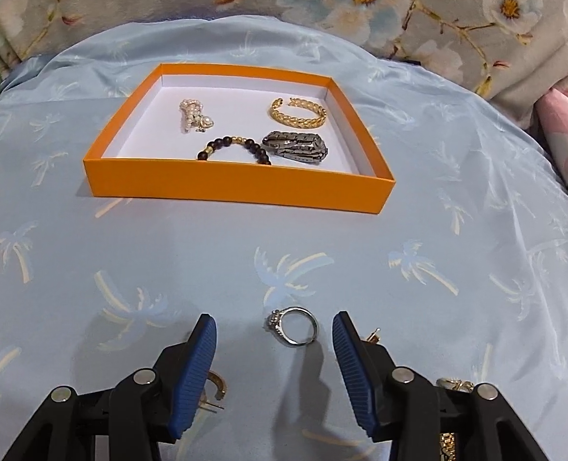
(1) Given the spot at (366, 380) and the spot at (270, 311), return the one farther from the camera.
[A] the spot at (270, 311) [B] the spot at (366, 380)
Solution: [A]
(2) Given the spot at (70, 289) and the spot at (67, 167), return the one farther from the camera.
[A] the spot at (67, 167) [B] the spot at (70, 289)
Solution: [A]
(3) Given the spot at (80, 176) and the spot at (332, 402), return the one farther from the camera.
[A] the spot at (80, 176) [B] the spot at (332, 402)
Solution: [A]
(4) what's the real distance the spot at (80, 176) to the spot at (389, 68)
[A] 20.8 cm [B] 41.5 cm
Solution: [B]
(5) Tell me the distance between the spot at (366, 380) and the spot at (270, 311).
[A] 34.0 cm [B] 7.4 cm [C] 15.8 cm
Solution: [B]
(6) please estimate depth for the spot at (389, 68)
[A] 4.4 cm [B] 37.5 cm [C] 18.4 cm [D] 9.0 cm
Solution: [B]
